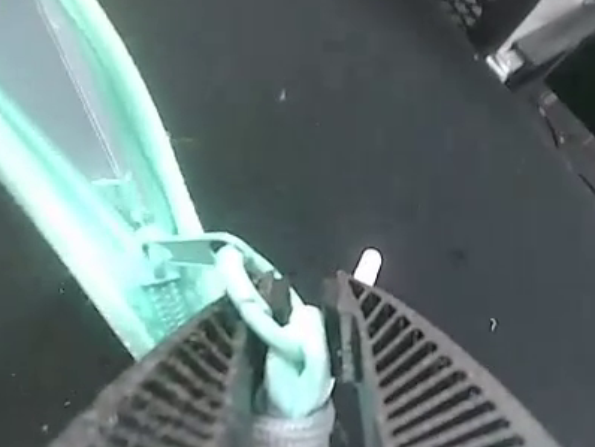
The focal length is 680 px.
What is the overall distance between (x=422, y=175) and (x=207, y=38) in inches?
6.49

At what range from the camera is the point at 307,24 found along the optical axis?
1.543ft

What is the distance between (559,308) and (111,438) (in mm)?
397

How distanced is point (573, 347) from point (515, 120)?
6.97 inches

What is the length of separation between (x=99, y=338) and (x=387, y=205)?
18.6 cm

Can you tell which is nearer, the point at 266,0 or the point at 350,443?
the point at 350,443

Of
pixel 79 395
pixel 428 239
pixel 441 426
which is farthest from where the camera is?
pixel 428 239

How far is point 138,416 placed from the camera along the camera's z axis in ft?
0.31

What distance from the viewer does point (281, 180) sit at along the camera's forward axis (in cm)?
40.3

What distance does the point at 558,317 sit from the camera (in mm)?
432

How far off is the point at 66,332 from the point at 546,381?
27.2 centimetres

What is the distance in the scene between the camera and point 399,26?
0.50 meters

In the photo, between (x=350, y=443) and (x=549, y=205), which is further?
(x=549, y=205)

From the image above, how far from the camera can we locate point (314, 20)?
475 millimetres

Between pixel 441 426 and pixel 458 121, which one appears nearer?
pixel 441 426

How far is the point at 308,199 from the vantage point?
15.91 inches

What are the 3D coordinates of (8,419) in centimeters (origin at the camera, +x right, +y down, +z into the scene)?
(-12.1, 8.2, 30.3)

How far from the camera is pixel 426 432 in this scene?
9.1cm

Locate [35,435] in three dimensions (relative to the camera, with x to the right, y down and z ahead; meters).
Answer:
(-0.110, 0.089, 0.303)

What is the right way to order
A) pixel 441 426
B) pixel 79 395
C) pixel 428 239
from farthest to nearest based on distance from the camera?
pixel 428 239 > pixel 79 395 > pixel 441 426

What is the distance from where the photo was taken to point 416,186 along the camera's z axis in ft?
1.44

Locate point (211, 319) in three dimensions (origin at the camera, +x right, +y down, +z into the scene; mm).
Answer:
(-14, 16, 117)

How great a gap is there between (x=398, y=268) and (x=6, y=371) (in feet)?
0.69
